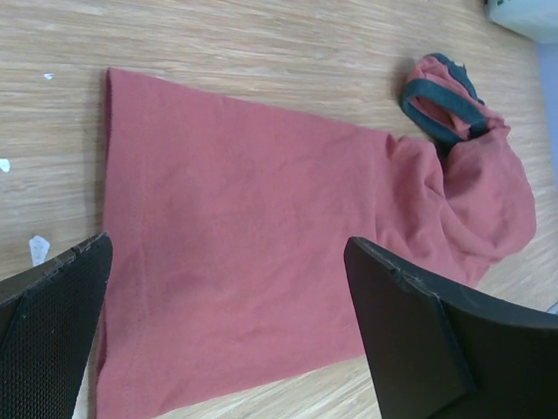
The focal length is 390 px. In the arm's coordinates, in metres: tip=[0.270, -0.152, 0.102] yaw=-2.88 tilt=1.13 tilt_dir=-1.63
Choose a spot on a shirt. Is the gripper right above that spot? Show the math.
Shirt: at (249, 243)
Where the gripper would land: (146, 248)
Offset right in the image ≈ 0.075 m
Offset up in the image ≈ 0.004 m
Image right, in the arm's axes = (cos(yaw), sin(yaw)) = (cos(-2.88), sin(-2.88)) = (-0.966, -0.259)
Image up, in the arm's axes = (-sin(yaw), cos(yaw)) = (0.259, -0.966)
Move = offset right * image right + offset up * image up = 0.075 * (-0.966, -0.259) + 0.004 * (0.259, -0.966) = (-0.071, -0.023) m
New position = tip + move = (0.270, -0.152) + (-0.071, -0.023) = (0.199, -0.175) m
Distance to move = sqrt((-0.071)^2 + (-0.023)^2) = 0.075 m
Lined up (within 0.02 m)? 0.075 >= 0.02, so no
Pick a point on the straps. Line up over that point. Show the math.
Straps: at (440, 101)
Where the gripper would land: (146, 248)
Offset right in the image ≈ 0.274 m
Offset up in the image ≈ 0.142 m
Image right, in the arm's axes = (cos(yaw), sin(yaw)) = (cos(-2.88), sin(-2.88)) = (-0.966, -0.259)
Image up, in the arm's axes = (-sin(yaw), cos(yaw)) = (0.259, -0.966)
Move = offset right * image right + offset up * image up = 0.274 * (-0.966, -0.259) + 0.142 * (0.259, -0.966) = (-0.228, -0.208) m
New position = tip + move = (0.270, -0.152) + (-0.228, -0.208) = (0.042, -0.360) m
Distance to move = sqrt((-0.228)^2 + (-0.208)^2) = 0.309 m
Lined up already (within 0.02 m)? 0.309 >= 0.02, so no
